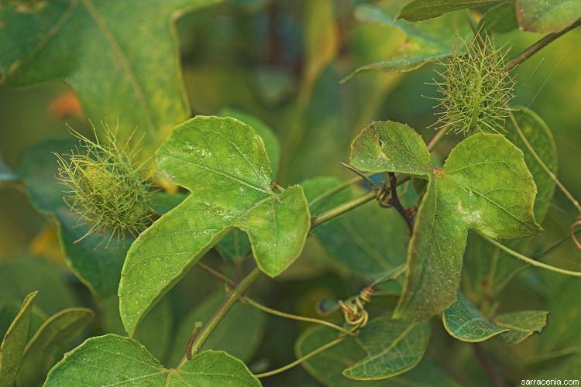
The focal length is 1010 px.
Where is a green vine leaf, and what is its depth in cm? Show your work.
Pixel: (213, 210)
Opposite edges: (120, 311), (266, 153)
Size in pixels = √((266 − 120)² + (311 − 153)²) = 215 px
Actual size ≈ 6.3 cm
Depth = focal length × actual size ÷ size in pixels = 1010 × 6.3 ÷ 215 = 29.6 cm
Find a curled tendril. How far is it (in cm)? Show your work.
Pixel: (357, 309)
Opposite edges: (351, 325), (367, 286)
Size in pixels = √((367 − 351)² + (325 − 286)²) = 42 px
Actual size ≈ 1.3 cm
Depth = focal length × actual size ÷ size in pixels = 1010 × 1.3 ÷ 42 = 31.3 cm
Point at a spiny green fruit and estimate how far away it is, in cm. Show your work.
Pixel: (106, 186)
Opposite edges: (73, 131), (135, 235)
Size in pixels = √((135 − 73)² + (235 − 131)²) = 121 px
Actual size ≈ 3.8 cm
Depth = focal length × actual size ÷ size in pixels = 1010 × 3.8 ÷ 121 = 31.7 cm
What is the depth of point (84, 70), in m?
0.406
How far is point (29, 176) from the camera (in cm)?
41.1
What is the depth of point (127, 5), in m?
0.419
